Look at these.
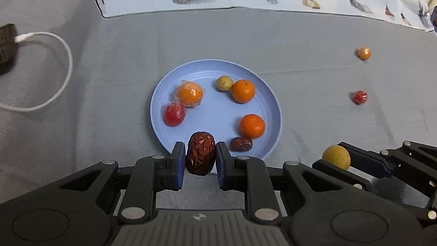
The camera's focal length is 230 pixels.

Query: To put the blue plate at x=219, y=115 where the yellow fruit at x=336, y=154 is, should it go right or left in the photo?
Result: right
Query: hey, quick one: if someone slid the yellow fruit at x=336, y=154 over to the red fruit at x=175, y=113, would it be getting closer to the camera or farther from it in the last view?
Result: farther
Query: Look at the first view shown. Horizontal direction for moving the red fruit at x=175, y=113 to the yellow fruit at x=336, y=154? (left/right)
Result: right
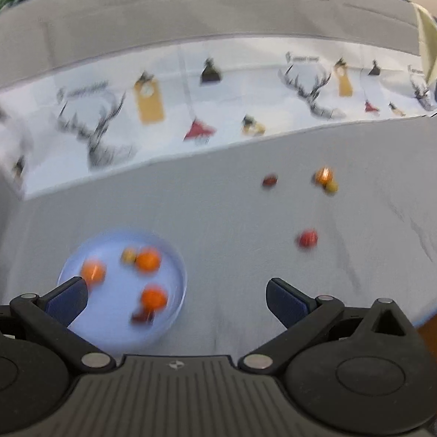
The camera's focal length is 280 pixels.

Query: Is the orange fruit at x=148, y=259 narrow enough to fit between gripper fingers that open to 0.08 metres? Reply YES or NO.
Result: YES
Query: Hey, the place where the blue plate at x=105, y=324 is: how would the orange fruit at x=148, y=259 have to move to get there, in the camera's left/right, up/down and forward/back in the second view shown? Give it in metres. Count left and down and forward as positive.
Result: [+0.061, +0.091, -0.049]
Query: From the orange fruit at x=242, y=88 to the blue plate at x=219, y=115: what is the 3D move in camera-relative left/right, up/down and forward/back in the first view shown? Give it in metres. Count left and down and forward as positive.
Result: [+0.038, +0.041, -0.006]
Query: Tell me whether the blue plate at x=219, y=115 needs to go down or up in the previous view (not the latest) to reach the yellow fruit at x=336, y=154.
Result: down
